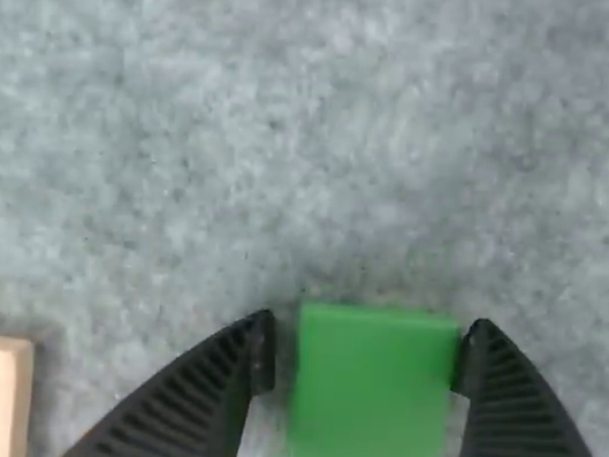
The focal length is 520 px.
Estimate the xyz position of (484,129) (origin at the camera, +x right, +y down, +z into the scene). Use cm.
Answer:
(4.1, -2.3, 11.9)

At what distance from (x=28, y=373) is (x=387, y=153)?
9.0 centimetres

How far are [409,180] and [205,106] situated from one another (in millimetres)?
48

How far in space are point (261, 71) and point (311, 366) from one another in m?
0.064

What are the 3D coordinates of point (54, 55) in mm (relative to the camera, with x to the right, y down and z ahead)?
(-51, -35, 108)

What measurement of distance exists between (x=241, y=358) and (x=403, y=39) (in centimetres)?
7.7

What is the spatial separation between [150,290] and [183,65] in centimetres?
4.9

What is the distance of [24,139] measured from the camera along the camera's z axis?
0.108 metres

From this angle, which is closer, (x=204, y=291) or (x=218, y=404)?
(x=218, y=404)

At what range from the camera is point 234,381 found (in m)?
0.098

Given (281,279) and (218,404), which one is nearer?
(218,404)

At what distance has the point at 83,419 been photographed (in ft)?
0.375

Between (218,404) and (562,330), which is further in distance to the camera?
(562,330)

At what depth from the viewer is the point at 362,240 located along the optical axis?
0.118 metres

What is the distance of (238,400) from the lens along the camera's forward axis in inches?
3.97

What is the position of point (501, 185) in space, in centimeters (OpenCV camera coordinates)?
(4.6, -1.0, 12.1)

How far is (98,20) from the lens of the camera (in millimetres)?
108

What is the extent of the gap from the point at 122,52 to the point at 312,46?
4.0 cm

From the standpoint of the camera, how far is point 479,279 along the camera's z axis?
122 millimetres

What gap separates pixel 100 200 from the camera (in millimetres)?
111

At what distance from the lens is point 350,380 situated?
4.35 inches
